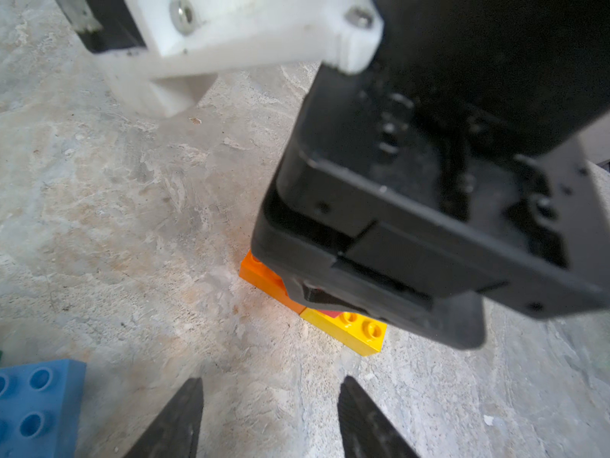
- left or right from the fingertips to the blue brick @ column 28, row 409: left
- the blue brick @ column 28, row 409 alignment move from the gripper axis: 10.6 cm left; 2.4 cm down
